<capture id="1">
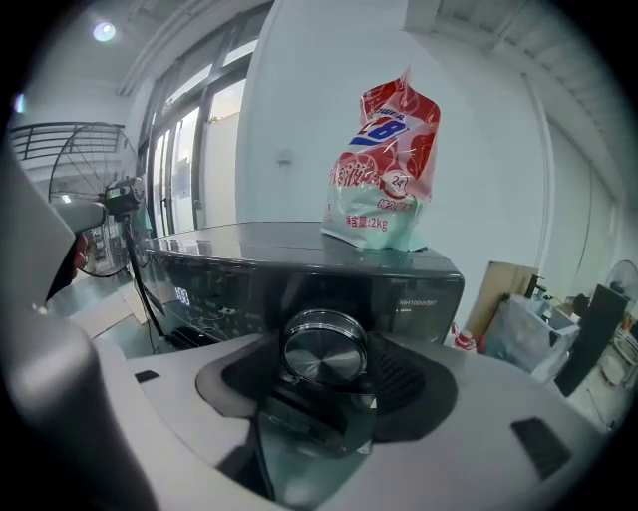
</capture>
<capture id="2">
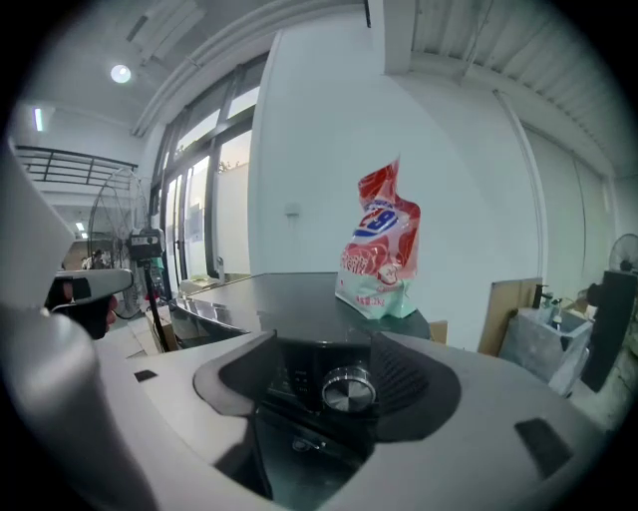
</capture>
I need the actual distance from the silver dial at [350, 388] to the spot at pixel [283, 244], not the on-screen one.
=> The Euclidean distance from the silver dial at [350, 388] to the spot at pixel [283, 244] measures 990 mm.
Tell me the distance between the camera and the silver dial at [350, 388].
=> Relative to the camera, the silver dial at [350, 388] sits at a depth of 137 mm.
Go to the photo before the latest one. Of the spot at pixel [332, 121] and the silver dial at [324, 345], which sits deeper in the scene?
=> Between the spot at pixel [332, 121] and the silver dial at [324, 345], the greater distance from the camera belongs to the spot at pixel [332, 121].
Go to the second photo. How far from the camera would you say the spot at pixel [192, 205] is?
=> The depth of the spot at pixel [192, 205] is 1769 mm.
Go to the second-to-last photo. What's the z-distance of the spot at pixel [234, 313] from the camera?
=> The estimated depth of the spot at pixel [234, 313] from the camera is 121 mm.
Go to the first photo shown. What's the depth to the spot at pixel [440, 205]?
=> The spot at pixel [440, 205] lies at roughly 694 mm from the camera.
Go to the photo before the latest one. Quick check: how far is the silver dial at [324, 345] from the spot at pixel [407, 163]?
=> distance from the silver dial at [324, 345] to the spot at pixel [407, 163] is roughly 174 mm
